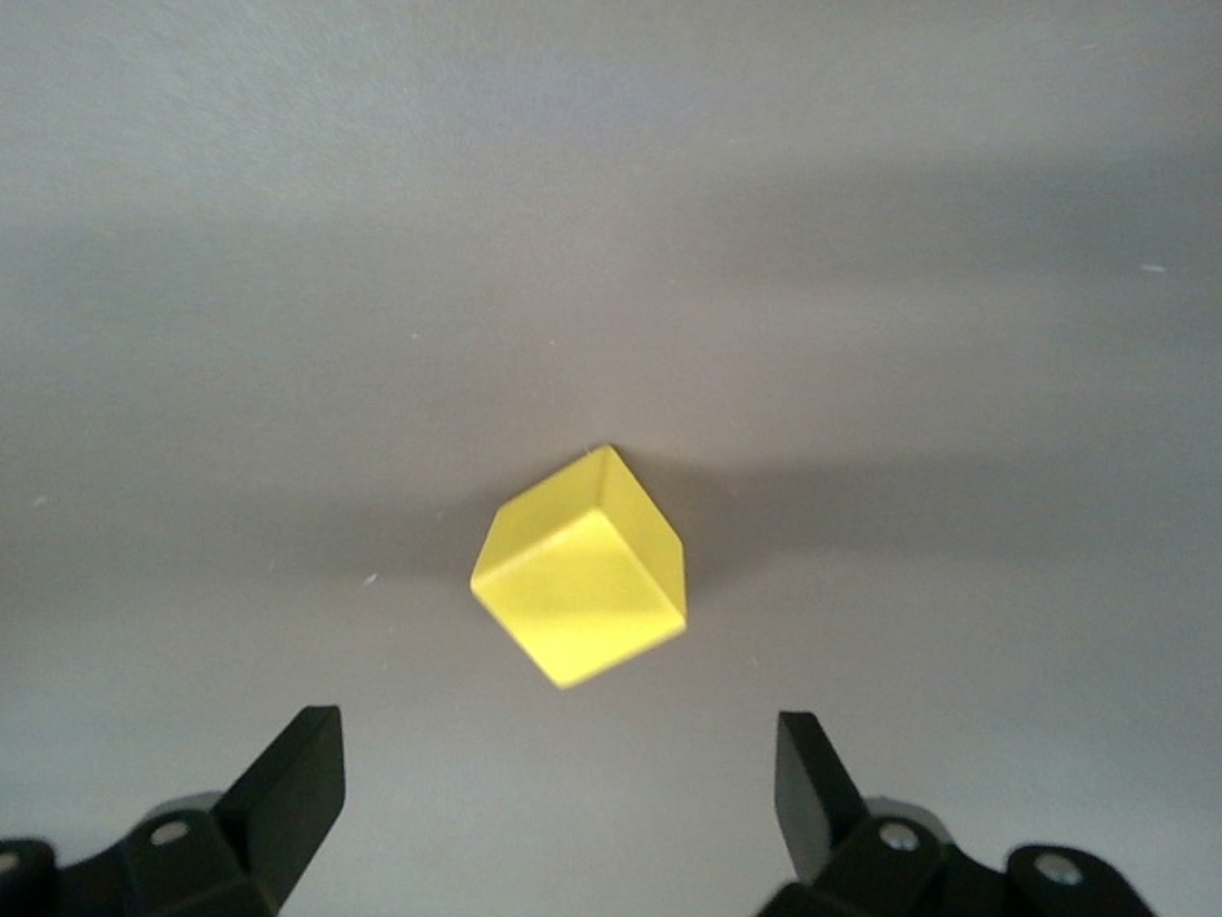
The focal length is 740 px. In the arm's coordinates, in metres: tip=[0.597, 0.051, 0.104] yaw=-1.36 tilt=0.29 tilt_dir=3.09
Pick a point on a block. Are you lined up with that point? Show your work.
Block: pixel (579, 568)
Spot straight below the gripper: (593, 580)
Offset right in the image ≈ -0.003 m
Offset up in the image ≈ 0.004 m
Image right, in the arm's axes = (cos(yaw), sin(yaw)) = (cos(-1.36), sin(-1.36)) = (0.209, -0.978)
Image up, in the arm's axes = (-sin(yaw), cos(yaw)) = (0.978, 0.209)
Move = offset right × image right + offset up × image up = -0.003 × (0.209, -0.978) + 0.004 × (0.978, 0.209) = (0.003, 0.004) m
Target = tip + move = (0.597, 0.051) + (0.003, 0.004) = (0.600, 0.055) m
Length of the move = √(0.003² + 0.004²) = 0.005 m
Lined up (within 0.02 m)? 0.005 < 0.02, so yes
